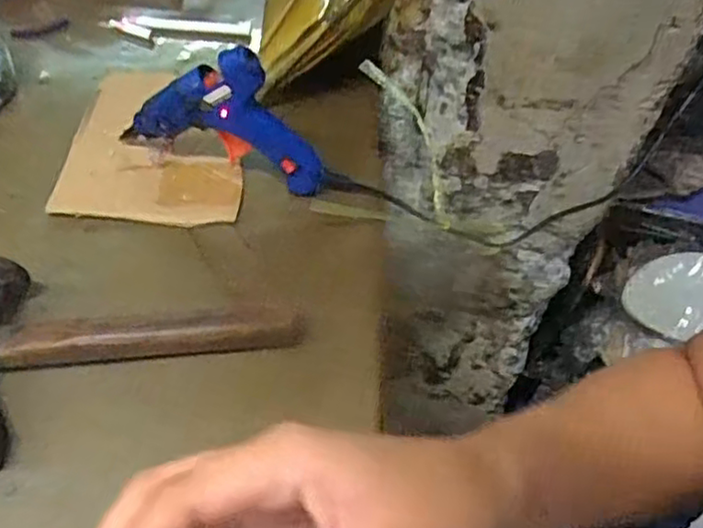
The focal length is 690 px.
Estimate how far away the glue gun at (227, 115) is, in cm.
46.0
